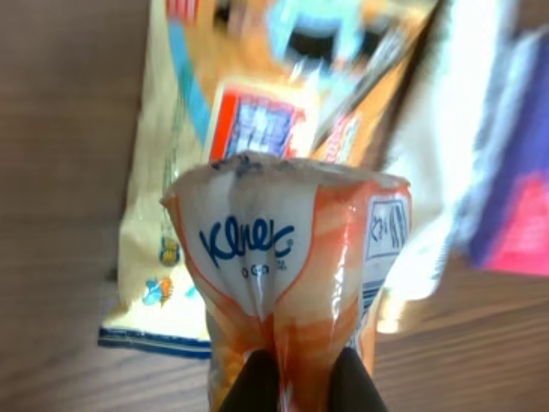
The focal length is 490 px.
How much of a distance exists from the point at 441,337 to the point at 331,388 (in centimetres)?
30.3

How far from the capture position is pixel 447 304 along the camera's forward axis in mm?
340

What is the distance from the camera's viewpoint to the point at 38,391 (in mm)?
319

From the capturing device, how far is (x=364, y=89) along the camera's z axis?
244 mm

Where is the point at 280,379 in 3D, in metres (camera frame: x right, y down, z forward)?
(0.001, 0.030, 0.085)

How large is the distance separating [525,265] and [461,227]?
1.66 inches

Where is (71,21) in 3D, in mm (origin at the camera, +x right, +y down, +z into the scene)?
(-101, -92, 245)

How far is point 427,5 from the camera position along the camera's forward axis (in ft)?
0.788

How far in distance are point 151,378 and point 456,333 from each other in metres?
0.216

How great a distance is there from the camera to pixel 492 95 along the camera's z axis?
0.248m

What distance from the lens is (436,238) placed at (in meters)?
0.263

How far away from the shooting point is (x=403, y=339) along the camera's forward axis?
1.134 feet

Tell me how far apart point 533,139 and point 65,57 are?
0.799 feet

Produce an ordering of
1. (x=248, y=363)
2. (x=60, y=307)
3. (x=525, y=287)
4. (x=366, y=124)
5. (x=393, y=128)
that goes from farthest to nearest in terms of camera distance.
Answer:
(x=525, y=287) → (x=60, y=307) → (x=393, y=128) → (x=366, y=124) → (x=248, y=363)

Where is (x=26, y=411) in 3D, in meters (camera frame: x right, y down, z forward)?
(-0.161, 0.134, 0.323)

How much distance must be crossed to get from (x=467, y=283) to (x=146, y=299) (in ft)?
0.701

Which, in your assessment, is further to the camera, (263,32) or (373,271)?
(263,32)

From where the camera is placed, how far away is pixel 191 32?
0.238 m

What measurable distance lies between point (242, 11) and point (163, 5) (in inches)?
1.62

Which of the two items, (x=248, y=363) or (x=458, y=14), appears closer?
(x=248, y=363)

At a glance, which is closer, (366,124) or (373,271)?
(373,271)

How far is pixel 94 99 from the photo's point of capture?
0.260m

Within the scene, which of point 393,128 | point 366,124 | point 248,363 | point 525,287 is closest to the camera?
point 248,363
